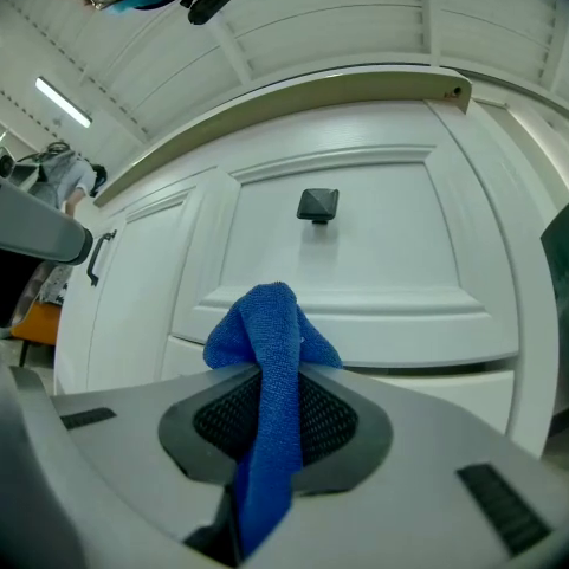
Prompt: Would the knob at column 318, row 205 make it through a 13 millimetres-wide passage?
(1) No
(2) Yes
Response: 1

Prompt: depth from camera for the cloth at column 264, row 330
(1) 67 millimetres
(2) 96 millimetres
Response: 2

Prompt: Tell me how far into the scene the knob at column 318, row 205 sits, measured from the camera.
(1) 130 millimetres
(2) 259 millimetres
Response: 1

